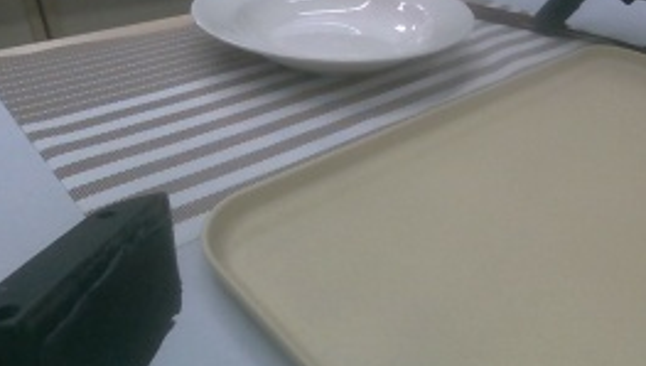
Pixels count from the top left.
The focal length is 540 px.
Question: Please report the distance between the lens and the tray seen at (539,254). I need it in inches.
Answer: 9.2 in.

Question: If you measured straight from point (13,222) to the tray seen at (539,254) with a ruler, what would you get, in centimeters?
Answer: 24.1 cm.

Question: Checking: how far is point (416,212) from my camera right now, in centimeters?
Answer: 25.7 cm.

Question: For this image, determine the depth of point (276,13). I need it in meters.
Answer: 0.454 m.

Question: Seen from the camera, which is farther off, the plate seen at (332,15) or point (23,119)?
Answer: The plate seen at (332,15).

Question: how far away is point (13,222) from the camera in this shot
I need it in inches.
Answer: 10.2 in.

